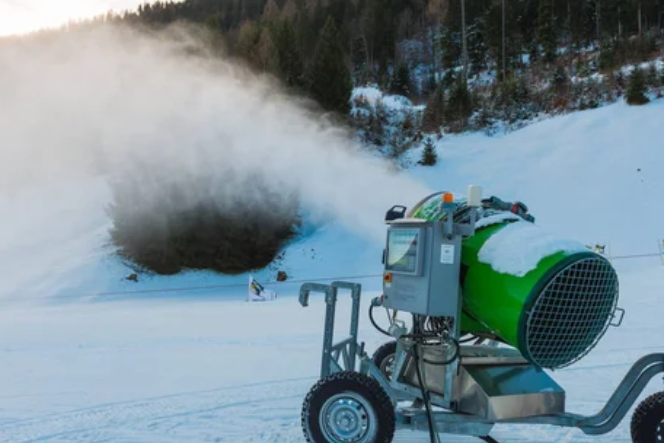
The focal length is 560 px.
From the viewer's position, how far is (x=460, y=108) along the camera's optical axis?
29841 millimetres

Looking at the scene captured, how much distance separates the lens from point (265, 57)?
2485 centimetres

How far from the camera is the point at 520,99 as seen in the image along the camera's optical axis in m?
30.1

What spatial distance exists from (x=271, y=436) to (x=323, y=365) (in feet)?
2.81

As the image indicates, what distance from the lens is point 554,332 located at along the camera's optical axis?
3.68 metres

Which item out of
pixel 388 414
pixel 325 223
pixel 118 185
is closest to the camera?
pixel 388 414

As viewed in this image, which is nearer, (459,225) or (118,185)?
(459,225)

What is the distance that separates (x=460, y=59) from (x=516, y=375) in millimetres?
42658

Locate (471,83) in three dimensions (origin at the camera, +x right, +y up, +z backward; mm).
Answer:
(9357, 9311, -39326)

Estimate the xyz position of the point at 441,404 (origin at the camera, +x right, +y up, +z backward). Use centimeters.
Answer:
(78, -130, -405)

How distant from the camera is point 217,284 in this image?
1726cm

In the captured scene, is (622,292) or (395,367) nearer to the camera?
(395,367)

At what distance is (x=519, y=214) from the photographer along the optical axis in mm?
4362

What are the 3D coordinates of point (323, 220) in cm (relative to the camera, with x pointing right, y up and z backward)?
(-32, 2, -2091)

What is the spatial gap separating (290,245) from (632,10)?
124ft

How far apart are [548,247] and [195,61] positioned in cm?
2259

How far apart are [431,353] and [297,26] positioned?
1706 inches

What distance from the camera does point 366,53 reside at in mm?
47916

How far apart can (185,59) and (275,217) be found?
9586 millimetres

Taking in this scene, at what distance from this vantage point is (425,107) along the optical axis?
31739mm

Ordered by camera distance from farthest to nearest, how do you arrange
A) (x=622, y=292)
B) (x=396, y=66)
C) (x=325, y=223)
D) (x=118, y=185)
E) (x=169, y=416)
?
(x=396, y=66), (x=325, y=223), (x=118, y=185), (x=622, y=292), (x=169, y=416)

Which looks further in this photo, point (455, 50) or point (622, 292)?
point (455, 50)

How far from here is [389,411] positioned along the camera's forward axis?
3774 millimetres
